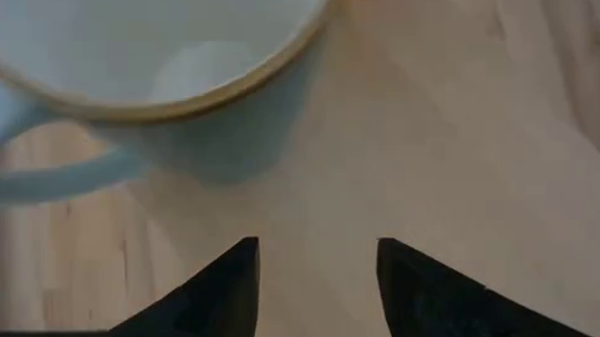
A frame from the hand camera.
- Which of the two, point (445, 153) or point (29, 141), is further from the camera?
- Point (29, 141).
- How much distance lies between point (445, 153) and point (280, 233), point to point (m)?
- 0.088m.
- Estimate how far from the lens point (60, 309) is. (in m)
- 0.312m.
